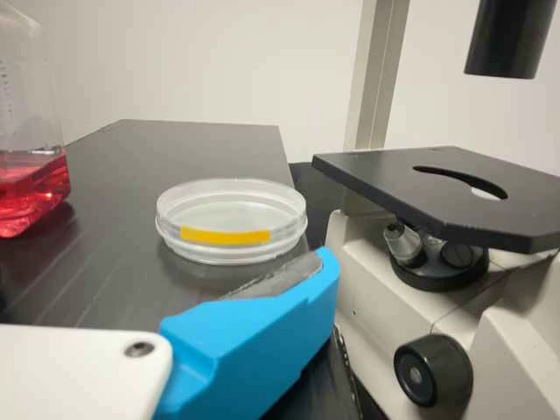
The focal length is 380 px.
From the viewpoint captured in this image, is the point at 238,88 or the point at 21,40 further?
the point at 238,88

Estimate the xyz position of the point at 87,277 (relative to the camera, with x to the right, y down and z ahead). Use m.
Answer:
(-0.097, 0.035, 0.194)

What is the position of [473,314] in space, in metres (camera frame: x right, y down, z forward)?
(0.140, 0.076, 0.278)

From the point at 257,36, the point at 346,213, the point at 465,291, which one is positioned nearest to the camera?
the point at 465,291

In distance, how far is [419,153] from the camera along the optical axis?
1.262 ft

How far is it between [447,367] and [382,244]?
0.142 metres

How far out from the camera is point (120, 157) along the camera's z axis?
0.401 meters

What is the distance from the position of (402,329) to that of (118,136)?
1.338 ft

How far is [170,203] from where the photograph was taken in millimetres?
252

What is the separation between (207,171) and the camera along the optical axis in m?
0.373

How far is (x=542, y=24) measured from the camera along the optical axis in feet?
0.814

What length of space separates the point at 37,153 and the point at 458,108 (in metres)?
1.023

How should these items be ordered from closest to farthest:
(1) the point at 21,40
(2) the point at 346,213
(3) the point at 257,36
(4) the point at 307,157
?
1. (1) the point at 21,40
2. (2) the point at 346,213
3. (3) the point at 257,36
4. (4) the point at 307,157

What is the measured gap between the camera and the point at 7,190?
0.722 feet

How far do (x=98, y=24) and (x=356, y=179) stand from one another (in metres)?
0.941

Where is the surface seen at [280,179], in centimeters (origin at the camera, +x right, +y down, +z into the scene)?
(0.0, -2.8, 35.7)

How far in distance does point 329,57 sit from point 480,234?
857 millimetres

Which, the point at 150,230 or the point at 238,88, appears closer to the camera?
the point at 150,230

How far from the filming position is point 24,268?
0.198 meters

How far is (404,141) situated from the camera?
3.473 ft

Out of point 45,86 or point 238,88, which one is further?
point 238,88

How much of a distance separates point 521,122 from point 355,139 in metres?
0.846

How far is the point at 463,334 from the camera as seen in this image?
0.267 metres
